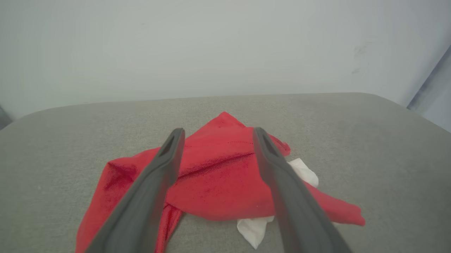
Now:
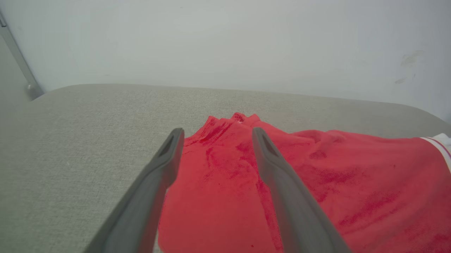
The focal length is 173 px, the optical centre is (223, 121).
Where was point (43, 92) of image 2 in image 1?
[12, 121]
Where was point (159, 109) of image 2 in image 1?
[127, 124]
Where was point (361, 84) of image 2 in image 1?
[322, 78]
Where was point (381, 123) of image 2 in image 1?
[336, 112]
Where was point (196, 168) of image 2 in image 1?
hidden
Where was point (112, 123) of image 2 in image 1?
[81, 144]
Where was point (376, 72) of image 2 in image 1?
[333, 66]
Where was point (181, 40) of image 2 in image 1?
[147, 55]
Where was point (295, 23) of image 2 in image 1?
[252, 29]
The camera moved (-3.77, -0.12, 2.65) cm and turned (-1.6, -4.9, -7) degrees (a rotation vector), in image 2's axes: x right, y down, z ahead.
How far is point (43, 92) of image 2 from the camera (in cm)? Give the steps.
In image 1: (12, 121)
Lens distortion: too large to triangulate
Depth by eye ≈ 63.1 cm
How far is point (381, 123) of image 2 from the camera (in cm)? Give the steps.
In image 1: (336, 112)
Lens distortion: too large to triangulate
Depth by eye ≈ 37.6 cm
